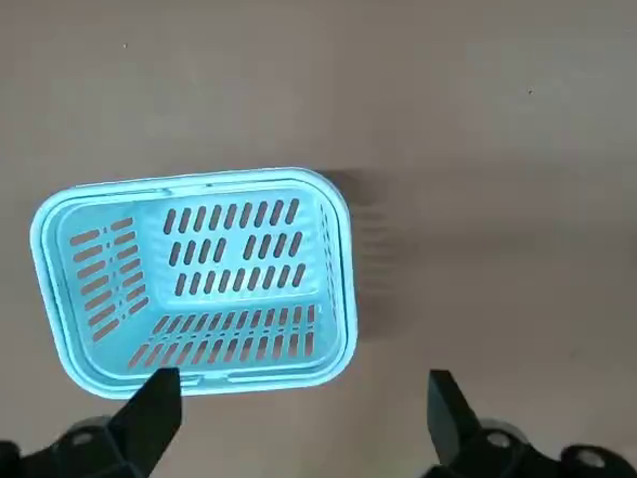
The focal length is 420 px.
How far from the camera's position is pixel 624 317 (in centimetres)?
61.8

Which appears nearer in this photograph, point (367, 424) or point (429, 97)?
point (429, 97)

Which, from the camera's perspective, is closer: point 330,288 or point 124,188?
point 124,188

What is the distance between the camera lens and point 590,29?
1.741 ft

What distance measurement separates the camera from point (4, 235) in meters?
0.616

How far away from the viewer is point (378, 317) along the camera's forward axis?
24.78 inches

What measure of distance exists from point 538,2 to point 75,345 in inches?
27.19

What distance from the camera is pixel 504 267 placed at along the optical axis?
60.6 cm

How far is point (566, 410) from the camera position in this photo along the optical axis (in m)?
0.657

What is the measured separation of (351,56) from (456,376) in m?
0.495

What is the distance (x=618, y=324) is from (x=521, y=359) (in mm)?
153

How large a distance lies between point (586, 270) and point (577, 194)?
11.5cm

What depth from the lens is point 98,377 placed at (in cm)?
47.2

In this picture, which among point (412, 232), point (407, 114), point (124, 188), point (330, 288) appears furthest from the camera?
point (412, 232)

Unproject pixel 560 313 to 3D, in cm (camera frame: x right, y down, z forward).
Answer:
(36.5, 11.3, 62.0)

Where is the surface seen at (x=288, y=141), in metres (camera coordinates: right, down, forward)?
(-0.040, -0.133, 0.575)

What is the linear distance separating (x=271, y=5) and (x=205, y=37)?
0.095 meters

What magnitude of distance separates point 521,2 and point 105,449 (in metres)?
0.634

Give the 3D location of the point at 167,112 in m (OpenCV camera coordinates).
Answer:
(-0.203, -0.171, 0.570)

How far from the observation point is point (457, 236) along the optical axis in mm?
598

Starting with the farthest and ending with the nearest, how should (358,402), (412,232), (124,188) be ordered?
(358,402) > (412,232) > (124,188)

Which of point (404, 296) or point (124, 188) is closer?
point (124, 188)

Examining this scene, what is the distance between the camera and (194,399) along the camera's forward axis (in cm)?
67.0
